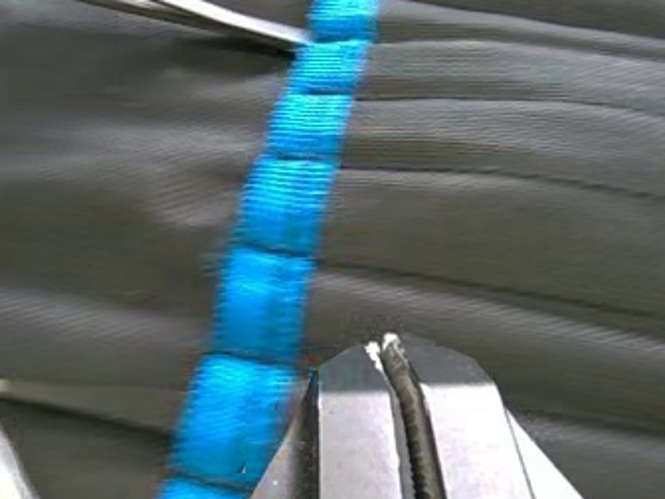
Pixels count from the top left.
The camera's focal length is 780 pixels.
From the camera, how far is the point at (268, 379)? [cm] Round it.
11
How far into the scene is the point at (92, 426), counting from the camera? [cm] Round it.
11
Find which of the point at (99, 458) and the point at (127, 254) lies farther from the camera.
point at (127, 254)
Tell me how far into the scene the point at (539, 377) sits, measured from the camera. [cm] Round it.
11
